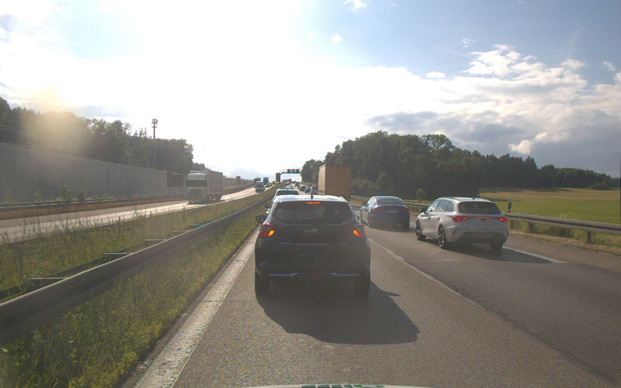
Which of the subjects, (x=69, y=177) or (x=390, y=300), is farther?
(x=69, y=177)

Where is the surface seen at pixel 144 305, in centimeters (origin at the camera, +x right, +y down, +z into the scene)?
(-199, 127, 606)

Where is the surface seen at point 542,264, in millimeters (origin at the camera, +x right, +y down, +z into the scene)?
(5044, 1562, 11622)

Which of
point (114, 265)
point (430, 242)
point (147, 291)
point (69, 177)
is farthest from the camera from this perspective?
point (69, 177)

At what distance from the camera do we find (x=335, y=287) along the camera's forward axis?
823 centimetres

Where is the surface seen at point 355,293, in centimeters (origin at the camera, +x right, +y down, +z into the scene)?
(60, 148, 792)

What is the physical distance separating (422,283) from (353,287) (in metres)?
1.45

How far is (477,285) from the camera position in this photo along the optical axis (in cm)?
866

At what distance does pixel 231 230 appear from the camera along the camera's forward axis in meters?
15.4

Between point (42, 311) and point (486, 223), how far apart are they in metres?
12.0

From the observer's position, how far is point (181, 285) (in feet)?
23.4

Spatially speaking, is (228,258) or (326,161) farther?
(326,161)

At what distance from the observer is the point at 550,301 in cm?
751

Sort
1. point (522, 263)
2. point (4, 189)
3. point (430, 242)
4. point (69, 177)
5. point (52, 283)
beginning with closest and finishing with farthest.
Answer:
point (52, 283), point (522, 263), point (430, 242), point (4, 189), point (69, 177)

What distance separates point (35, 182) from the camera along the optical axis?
168 ft

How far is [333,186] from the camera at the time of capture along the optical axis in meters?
51.0

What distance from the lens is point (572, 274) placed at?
398 inches

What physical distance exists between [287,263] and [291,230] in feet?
1.49

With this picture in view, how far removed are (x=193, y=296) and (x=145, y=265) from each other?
2.78 ft

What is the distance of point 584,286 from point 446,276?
2313 mm

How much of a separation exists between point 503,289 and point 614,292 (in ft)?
5.66

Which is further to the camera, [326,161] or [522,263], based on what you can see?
[326,161]

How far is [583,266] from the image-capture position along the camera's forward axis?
1143cm
